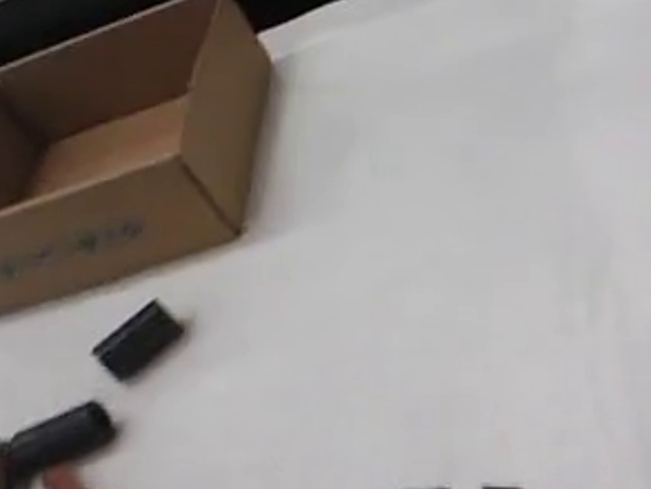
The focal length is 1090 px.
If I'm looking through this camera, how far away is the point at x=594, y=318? 0.347 meters
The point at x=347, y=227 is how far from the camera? 0.440 meters
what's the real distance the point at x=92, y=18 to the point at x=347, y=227 0.319 meters
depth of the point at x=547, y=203 0.395 meters
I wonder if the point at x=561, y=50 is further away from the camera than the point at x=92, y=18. nope
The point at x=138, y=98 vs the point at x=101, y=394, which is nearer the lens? the point at x=101, y=394
